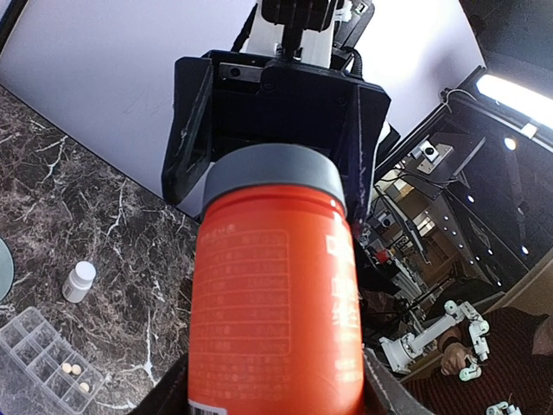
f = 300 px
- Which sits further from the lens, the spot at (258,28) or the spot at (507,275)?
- That's the spot at (507,275).
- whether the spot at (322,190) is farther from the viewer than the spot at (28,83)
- No.
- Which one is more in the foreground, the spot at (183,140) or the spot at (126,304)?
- That's the spot at (183,140).
